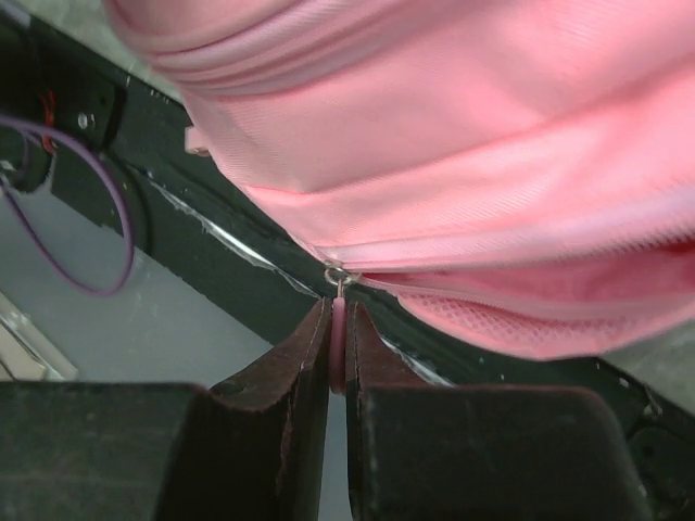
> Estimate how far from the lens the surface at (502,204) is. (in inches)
The depth is 4.3 inches.
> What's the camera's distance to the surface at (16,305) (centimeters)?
About 41.5 centimeters.
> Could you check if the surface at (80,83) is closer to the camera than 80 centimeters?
Yes
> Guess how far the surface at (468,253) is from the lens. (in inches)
Looks like 4.7 inches.
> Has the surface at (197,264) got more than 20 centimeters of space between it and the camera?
Yes
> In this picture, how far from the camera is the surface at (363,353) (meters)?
It's 0.095 meters away.
